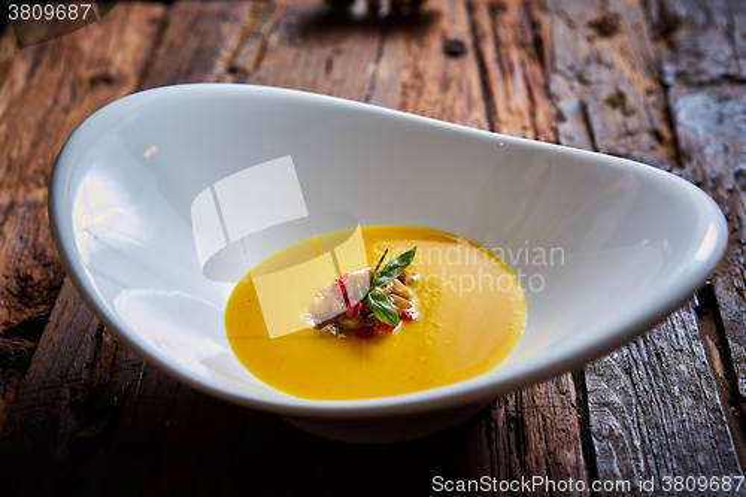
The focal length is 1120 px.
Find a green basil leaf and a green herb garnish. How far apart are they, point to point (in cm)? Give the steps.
Green basil leaf: pixel (393, 267), depth ≈ 45.5 cm
Green herb garnish: pixel (384, 278), depth ≈ 45.1 cm
Offset across the image ≈ 0.6 cm
Depth offset = 45.5 - 45.1 = 0.4 cm
Total distance = sqrt(offset across the image^2 + depth offset^2) = sqrt(0.6^2 + 0.4^2) = 0.7 cm
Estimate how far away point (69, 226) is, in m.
0.425
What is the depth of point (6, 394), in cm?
46.2
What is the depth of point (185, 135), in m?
0.504
